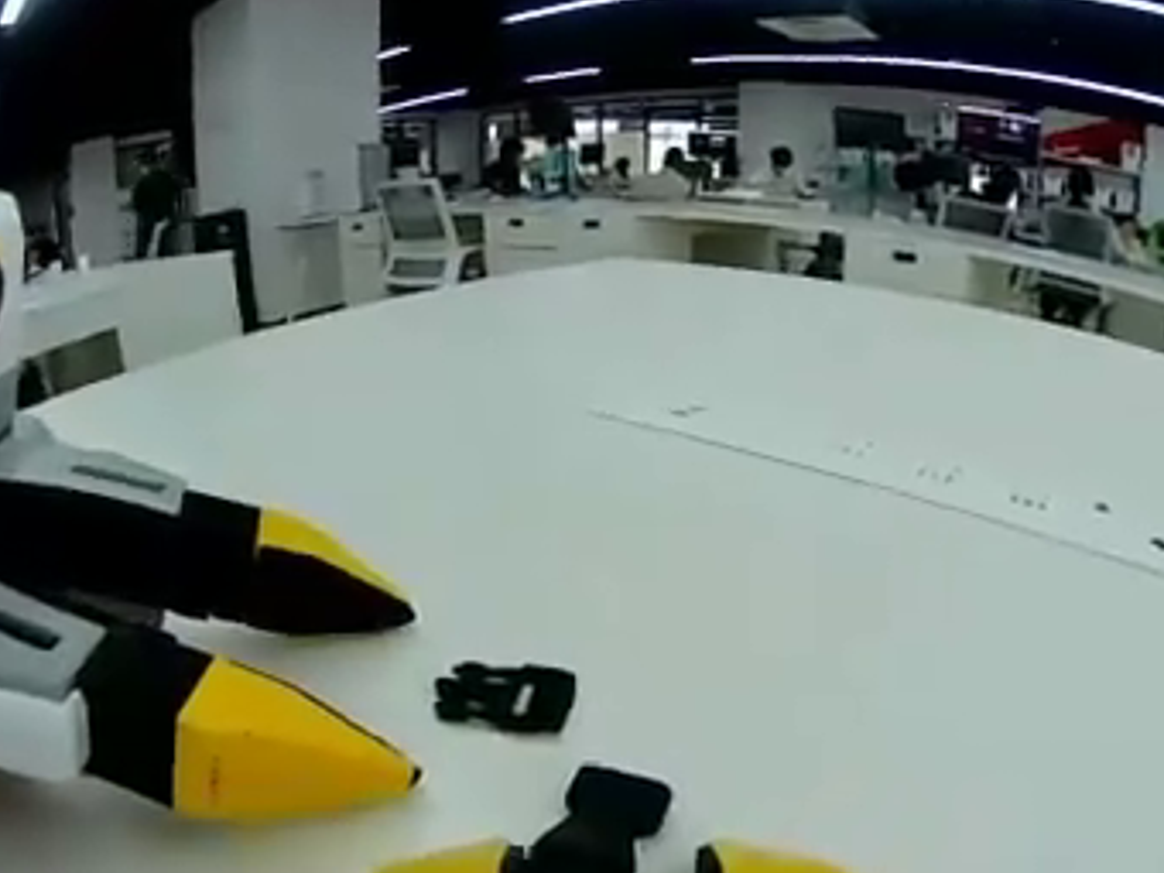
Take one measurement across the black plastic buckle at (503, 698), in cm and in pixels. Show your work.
Actual size ≈ 3.2 cm
Endpoints: (435, 695), (572, 702)
Size in the image = √((572 - 435)² + (702 - 695)²) = 137 px
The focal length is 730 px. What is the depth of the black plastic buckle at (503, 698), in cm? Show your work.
Distance from the camera = focal length × actual size / size in the image = 730 × 3.2 / 137 = 17.1 cm
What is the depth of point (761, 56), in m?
4.568
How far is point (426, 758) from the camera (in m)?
0.148
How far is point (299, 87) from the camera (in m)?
3.573
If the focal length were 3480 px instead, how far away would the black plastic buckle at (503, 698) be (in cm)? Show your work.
Distance from the camera = focal length × actual size / size in the image = 3480 × 3.2 / 137 = 81.3 cm
